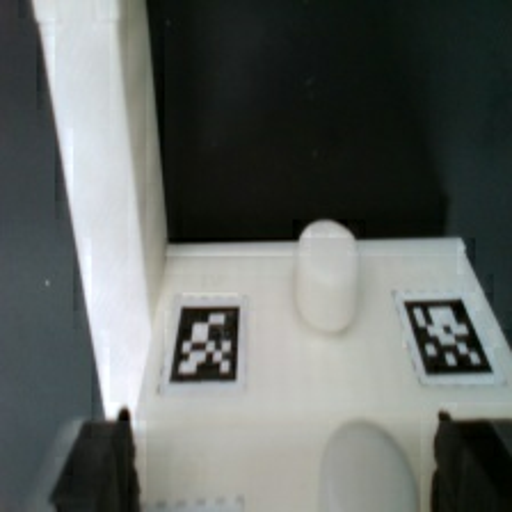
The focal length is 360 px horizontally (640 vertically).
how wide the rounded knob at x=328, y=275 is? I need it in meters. That'd be about 0.020 meters.
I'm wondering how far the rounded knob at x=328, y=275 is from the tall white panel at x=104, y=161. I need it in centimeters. Looks like 6.8 centimeters.
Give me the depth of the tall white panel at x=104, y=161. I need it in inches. It's 3.9 inches away.
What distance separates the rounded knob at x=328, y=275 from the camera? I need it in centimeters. Looks like 11.2 centimeters.
